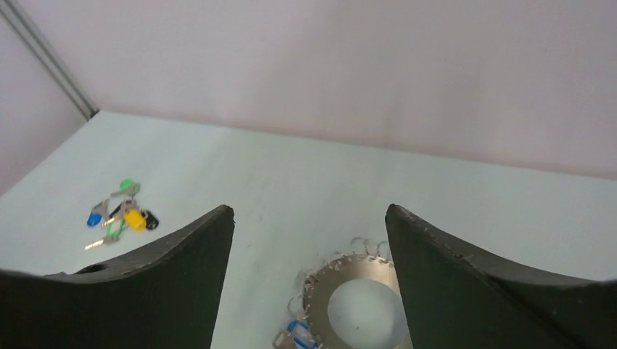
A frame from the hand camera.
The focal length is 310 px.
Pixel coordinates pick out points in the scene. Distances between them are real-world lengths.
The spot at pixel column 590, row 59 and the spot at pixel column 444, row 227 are 27.4 cm apart.
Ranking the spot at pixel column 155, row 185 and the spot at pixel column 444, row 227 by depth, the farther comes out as the spot at pixel column 155, row 185.
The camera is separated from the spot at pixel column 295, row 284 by 42.5 cm.
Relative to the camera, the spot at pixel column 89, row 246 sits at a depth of 49.8 cm.
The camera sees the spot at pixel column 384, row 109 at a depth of 52.1 cm.
